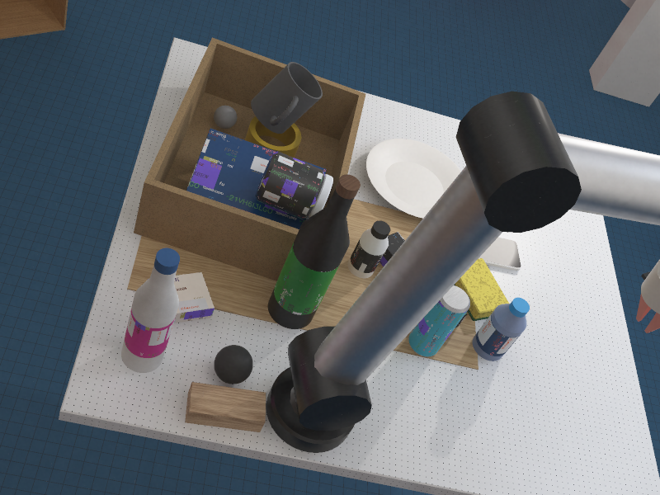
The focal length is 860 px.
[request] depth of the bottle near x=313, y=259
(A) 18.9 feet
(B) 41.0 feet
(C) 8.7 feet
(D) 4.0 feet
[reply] D
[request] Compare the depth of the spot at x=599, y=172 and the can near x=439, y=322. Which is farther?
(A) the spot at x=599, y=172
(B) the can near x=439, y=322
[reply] B
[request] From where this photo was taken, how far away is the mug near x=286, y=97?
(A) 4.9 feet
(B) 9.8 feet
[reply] A
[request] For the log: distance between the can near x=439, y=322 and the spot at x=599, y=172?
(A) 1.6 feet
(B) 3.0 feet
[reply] A
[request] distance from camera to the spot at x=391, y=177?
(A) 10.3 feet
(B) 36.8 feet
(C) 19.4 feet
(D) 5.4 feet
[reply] D
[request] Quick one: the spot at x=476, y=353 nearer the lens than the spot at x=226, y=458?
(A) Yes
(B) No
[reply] A
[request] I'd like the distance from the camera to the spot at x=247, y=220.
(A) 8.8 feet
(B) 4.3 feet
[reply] B
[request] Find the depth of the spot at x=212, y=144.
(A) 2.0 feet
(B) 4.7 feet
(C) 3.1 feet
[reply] B
